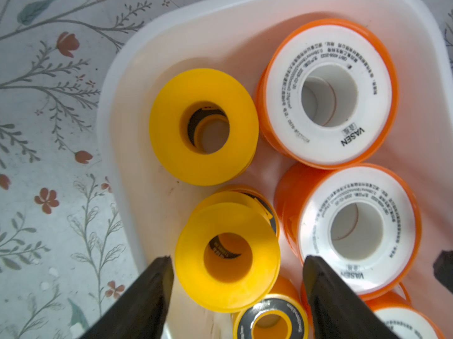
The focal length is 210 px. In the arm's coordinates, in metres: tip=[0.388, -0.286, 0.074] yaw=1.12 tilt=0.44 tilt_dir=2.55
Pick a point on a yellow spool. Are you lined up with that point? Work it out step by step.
Yellow spool: pixel (227, 291)
Spot straight below the gripper: (242, 247)
Gap right in the picture ≈ -0.007 m
Gap up in the picture ≈ -0.018 m
Picture right, in the arm's axes = (cos(yaw), sin(yaw)) = (cos(1.12), sin(1.12)) = (0.436, 0.900)
Picture up, in the arm's axes = (-sin(yaw), cos(yaw)) = (-0.900, 0.436)
Move = gap right * picture right + gap up * picture up = -0.007 * (0.436, 0.900) + (-0.018) * (-0.900, 0.436) = (0.013, -0.014) m
Goal = tip + move = (0.388, -0.286) + (0.013, -0.014) = (0.401, -0.300) m
Distance to move = sqrt(0.013^2 + (-0.014)^2) = 0.019 m
Lined up (within 0.02 m)? 0.019 < 0.02, so yes
